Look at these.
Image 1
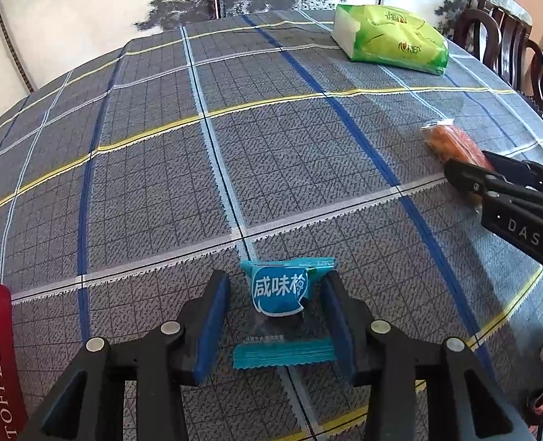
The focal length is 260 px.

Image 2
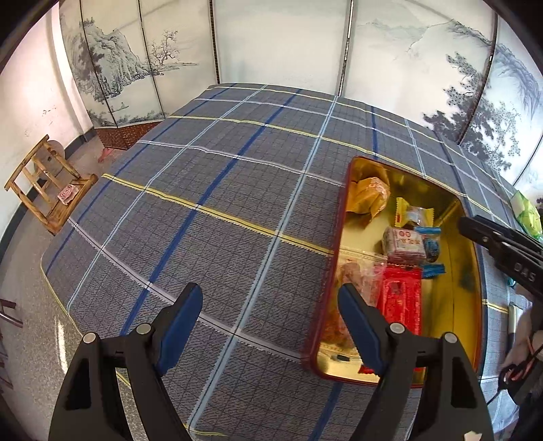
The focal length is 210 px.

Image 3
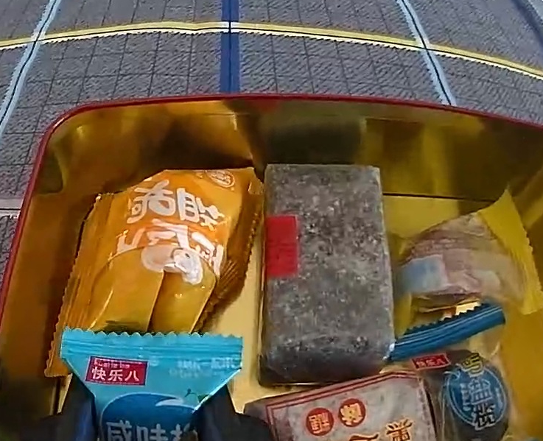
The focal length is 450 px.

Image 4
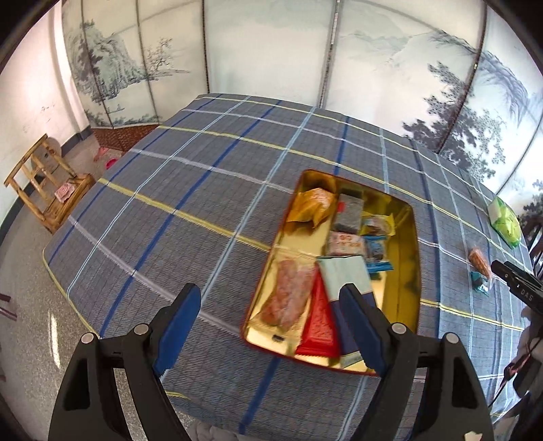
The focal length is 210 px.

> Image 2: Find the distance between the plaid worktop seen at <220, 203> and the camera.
0.25 metres
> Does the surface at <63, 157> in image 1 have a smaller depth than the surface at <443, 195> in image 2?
yes
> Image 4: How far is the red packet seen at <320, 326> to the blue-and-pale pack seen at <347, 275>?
0.06 metres
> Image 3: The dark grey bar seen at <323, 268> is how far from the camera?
0.12 metres
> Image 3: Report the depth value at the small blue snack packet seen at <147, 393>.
0.10 metres
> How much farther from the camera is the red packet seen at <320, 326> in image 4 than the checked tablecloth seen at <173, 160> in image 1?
0.03 metres
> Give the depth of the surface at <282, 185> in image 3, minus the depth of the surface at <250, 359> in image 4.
-0.05 metres
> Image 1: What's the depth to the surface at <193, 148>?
0.18 metres
